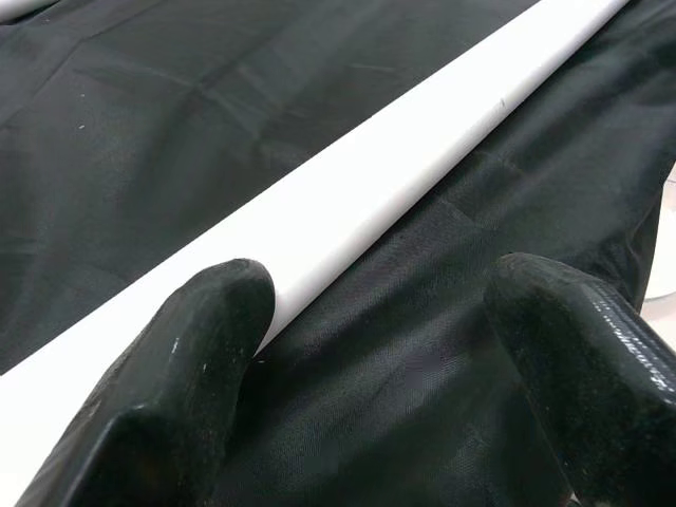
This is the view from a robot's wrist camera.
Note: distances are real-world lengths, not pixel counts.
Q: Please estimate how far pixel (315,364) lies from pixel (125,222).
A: around 8.5 centimetres
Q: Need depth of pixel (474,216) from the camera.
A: around 13.5 centimetres
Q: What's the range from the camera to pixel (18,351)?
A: around 12.0 centimetres
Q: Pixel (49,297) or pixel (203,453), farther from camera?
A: pixel (49,297)
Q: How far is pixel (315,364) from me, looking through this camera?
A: around 11.1 centimetres
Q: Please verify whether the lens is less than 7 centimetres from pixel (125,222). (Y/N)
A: N
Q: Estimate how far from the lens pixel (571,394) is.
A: around 6.9 centimetres
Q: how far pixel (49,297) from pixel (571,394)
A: around 14.2 centimetres
